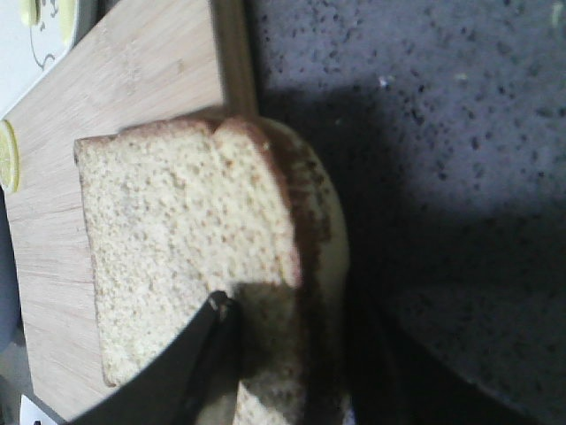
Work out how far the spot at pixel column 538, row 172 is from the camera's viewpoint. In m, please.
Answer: approx. 0.099 m
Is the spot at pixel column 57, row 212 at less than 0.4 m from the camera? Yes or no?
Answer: yes
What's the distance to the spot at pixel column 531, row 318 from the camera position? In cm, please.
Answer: approx. 10.3 cm
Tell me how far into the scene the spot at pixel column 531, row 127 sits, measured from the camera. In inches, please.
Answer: approx. 3.9 in
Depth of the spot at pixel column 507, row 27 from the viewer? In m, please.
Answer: approx. 0.101 m
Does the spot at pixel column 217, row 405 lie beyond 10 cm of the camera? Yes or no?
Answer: no
